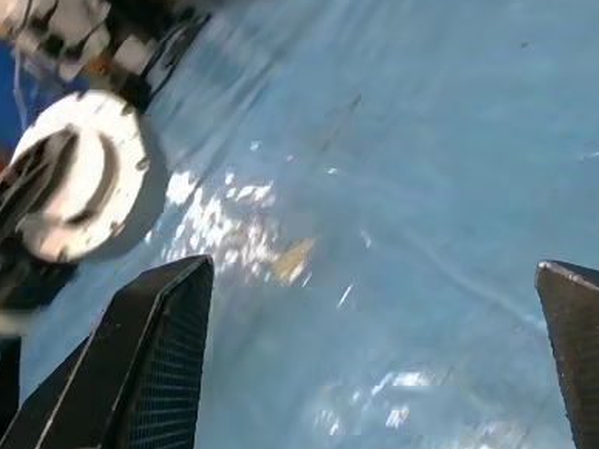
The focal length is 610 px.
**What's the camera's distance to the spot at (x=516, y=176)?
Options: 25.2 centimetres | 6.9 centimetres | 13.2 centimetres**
25.2 centimetres

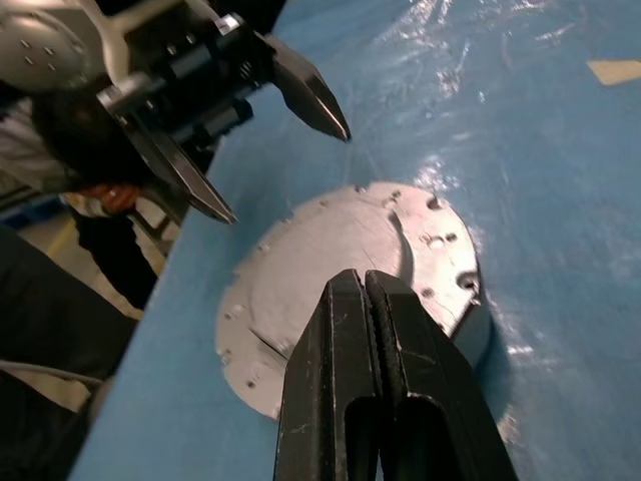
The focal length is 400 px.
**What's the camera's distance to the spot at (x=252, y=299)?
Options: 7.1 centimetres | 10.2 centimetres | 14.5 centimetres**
14.5 centimetres

